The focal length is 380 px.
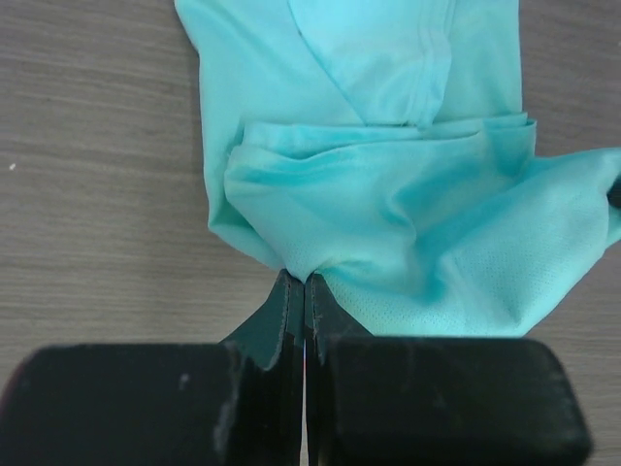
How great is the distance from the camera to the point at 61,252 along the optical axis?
0.22 meters

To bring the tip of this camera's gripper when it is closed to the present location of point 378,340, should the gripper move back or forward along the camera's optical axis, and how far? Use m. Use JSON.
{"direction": "back", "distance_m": 0.114}

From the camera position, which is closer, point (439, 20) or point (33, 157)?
point (33, 157)

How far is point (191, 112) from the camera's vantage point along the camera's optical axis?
0.23m

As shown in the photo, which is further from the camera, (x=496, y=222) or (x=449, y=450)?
(x=496, y=222)

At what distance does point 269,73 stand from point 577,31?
0.25m

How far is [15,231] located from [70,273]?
0.04 metres

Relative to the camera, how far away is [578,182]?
17.4 cm

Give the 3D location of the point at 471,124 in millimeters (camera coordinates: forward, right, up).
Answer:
(254, 107, 74)

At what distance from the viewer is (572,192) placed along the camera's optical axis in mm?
173

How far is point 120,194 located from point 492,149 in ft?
0.79

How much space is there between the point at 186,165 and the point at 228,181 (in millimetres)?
42

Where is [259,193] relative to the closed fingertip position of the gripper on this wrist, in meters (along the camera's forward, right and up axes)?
(0.055, -0.024, 0.040)

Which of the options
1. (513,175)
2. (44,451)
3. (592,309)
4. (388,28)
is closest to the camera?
(44,451)

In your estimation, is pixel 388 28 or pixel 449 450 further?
pixel 388 28

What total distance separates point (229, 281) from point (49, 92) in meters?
0.15

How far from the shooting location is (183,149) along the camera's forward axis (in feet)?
0.76

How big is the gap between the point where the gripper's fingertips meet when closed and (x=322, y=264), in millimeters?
10

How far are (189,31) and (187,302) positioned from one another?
162 mm

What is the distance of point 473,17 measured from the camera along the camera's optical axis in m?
0.26

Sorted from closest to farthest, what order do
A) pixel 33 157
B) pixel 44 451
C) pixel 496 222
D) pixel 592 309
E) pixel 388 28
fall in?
pixel 44 451 → pixel 496 222 → pixel 33 157 → pixel 388 28 → pixel 592 309

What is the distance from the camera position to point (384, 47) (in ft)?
0.77

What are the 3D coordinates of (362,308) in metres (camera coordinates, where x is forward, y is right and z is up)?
(0.151, 0.020, -0.029)

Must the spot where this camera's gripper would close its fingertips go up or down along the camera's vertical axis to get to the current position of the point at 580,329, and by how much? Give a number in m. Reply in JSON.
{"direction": "down", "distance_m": 0.059}

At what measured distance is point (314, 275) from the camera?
13.8cm

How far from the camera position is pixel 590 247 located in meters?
0.17

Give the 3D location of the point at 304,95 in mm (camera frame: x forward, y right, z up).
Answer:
(226, -4, 83)
